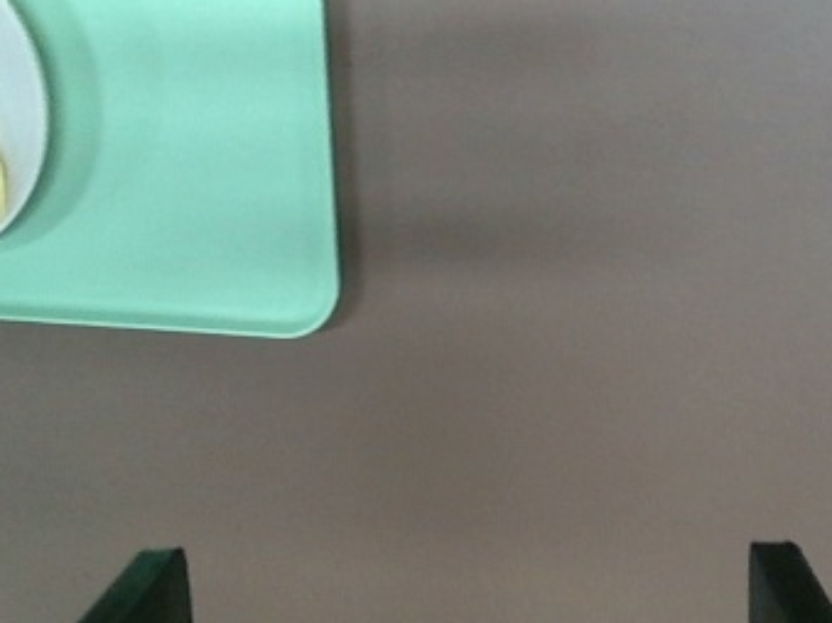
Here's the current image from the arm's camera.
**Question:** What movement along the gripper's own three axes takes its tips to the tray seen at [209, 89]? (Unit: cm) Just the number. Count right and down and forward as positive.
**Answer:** (-16.3, -8.7, 37.0)

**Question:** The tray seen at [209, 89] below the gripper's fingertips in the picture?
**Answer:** no

